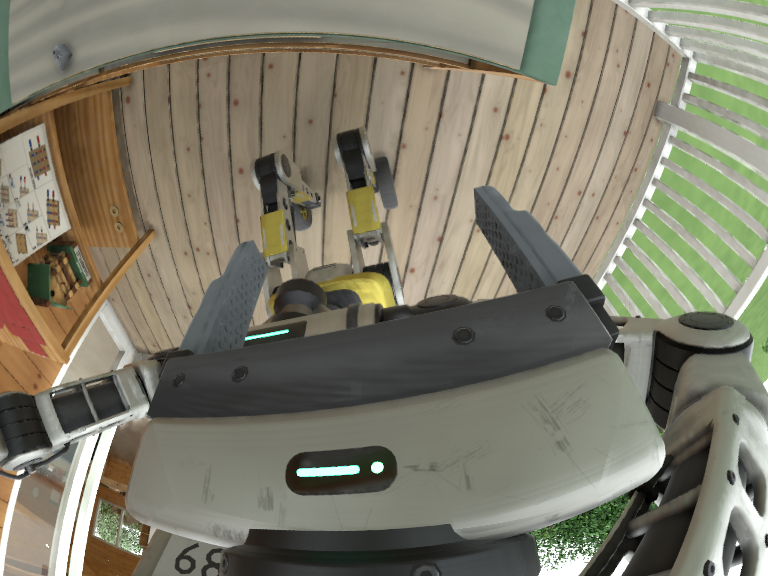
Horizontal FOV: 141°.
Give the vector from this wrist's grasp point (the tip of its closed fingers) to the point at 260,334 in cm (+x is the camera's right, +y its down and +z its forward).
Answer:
(-14.8, 8.9, 22.6)

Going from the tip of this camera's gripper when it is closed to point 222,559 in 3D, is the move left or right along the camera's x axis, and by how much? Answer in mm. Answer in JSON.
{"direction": "left", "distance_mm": 16}

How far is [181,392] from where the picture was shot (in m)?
0.063

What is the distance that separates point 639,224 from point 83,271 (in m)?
2.609

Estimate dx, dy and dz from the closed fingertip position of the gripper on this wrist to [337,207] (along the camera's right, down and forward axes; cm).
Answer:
(-19.3, -32.3, 117.3)

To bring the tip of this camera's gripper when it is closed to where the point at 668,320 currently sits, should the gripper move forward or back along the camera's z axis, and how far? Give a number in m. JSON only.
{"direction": "forward", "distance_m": 0.019}

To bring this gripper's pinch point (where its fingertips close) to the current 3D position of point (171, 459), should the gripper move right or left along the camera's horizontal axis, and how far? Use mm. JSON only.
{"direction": "left", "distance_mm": 35}

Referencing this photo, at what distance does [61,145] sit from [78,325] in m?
0.895

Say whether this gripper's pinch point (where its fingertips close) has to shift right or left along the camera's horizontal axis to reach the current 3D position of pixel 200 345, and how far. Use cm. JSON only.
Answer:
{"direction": "left", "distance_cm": 5.4}

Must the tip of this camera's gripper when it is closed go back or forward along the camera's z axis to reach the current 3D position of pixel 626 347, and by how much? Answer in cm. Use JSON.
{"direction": "forward", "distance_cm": 3.2}

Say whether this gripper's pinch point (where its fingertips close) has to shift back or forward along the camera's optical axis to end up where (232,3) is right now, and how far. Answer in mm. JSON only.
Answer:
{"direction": "forward", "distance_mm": 74}

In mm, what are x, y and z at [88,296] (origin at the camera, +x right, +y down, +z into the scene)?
(-1854, 53, 1334)

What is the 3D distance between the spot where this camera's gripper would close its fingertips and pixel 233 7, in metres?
0.349

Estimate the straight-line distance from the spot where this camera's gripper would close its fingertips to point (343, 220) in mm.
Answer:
1259

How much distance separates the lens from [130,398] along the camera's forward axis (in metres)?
0.315

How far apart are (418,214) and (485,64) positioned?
0.927 meters

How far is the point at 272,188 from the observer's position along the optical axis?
2.503 feet

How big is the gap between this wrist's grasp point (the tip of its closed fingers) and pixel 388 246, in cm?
57.4

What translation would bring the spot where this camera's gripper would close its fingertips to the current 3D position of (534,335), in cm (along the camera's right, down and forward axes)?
(4.0, 3.8, -9.3)

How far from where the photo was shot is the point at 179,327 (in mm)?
1752
